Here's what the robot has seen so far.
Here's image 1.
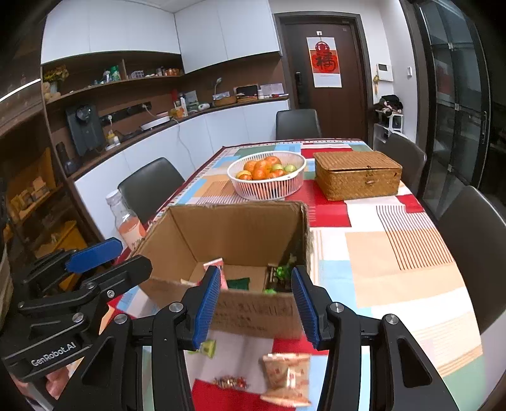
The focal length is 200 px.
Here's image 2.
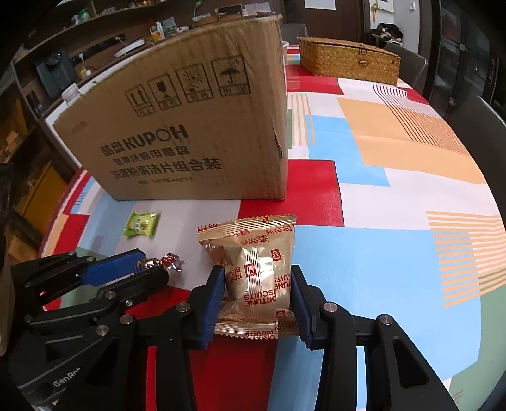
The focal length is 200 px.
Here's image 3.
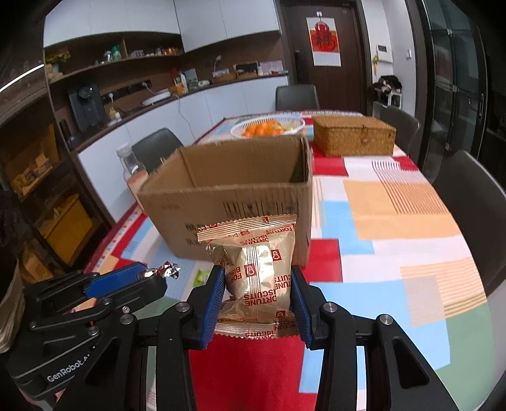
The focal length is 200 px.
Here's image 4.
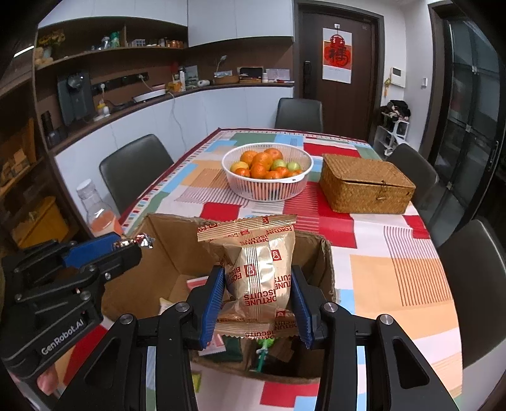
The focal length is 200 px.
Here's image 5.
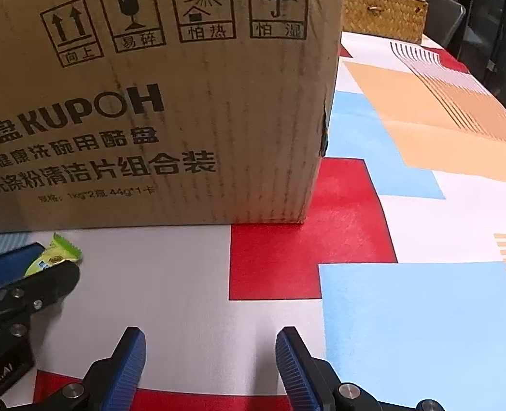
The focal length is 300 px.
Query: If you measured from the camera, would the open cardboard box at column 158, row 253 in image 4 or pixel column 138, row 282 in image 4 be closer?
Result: pixel column 138, row 282 in image 4
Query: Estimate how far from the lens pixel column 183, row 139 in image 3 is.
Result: around 59.6 in
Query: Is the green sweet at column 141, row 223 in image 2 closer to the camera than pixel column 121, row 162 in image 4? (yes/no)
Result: yes
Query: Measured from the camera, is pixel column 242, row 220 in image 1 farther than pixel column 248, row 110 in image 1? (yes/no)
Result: no
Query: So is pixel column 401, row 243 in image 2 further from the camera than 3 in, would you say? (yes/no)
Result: yes
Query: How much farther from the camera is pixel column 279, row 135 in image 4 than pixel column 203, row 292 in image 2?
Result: 33.2 in
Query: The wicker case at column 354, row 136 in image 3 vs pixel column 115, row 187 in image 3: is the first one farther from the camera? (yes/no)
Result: no
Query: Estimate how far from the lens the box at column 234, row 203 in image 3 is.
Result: around 8.2 in
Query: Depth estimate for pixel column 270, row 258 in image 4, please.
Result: around 4.1 in
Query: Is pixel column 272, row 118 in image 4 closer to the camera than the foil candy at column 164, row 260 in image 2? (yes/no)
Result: no
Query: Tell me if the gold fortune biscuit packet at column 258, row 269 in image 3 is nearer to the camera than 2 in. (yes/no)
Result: no
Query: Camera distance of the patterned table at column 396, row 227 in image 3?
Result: around 11.7 in
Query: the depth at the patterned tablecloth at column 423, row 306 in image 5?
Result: around 5.5 in
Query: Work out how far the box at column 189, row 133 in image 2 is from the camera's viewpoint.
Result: around 4.7 in
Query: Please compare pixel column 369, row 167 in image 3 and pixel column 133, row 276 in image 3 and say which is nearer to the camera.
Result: pixel column 133, row 276 in image 3
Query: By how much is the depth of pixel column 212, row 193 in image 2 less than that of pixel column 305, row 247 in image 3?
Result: 2.4 in
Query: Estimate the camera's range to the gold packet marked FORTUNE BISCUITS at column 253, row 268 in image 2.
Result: around 3.9 in
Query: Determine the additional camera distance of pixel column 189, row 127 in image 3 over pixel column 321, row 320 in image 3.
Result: around 59.4 in
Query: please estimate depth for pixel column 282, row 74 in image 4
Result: around 62.0 in
